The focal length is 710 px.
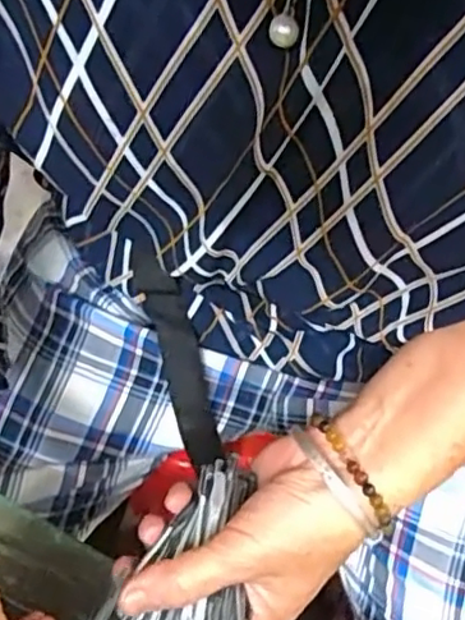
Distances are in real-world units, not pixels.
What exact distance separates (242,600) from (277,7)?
0.808ft

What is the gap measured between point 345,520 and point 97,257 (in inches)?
9.41

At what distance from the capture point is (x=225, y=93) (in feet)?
0.86

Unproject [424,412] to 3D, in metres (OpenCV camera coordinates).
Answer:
(0.086, 0.045, 0.313)

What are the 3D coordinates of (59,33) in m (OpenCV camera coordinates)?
(-0.064, -0.102, 0.264)

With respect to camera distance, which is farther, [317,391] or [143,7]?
[317,391]

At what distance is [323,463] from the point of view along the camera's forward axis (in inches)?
11.98

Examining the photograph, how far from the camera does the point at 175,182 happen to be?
30.5cm

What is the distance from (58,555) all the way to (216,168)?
0.26 metres

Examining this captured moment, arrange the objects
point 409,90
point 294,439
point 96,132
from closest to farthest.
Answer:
point 409,90
point 96,132
point 294,439

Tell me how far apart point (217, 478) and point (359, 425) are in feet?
0.24

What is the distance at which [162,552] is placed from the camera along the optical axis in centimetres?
33.0

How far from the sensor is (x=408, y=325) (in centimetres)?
34.4

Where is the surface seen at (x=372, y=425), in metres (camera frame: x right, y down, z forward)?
(0.063, 0.052, 0.318)

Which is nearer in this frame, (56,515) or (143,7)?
(143,7)

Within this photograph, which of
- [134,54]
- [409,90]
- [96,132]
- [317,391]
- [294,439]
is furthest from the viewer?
[317,391]

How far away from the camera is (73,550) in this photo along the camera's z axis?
0.42 metres

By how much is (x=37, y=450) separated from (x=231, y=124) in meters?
0.31

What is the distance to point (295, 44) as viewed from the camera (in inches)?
9.15

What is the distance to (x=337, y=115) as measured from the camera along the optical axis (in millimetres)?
255

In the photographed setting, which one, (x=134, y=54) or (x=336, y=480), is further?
(x=336, y=480)

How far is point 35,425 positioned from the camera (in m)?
0.49
